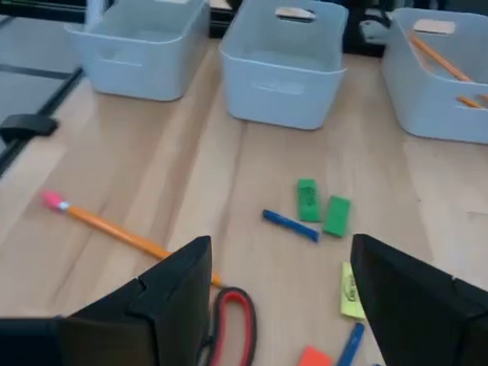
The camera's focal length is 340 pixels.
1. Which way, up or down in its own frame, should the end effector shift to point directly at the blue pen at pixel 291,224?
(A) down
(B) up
(A)
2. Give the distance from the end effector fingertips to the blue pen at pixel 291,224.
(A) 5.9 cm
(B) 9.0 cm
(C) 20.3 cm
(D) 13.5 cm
(C)
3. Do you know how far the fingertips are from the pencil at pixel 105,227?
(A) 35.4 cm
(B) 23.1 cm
(B)
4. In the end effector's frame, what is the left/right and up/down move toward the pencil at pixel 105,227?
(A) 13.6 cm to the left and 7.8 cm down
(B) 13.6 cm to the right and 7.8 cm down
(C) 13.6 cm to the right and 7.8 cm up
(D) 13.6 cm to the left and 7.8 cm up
(A)
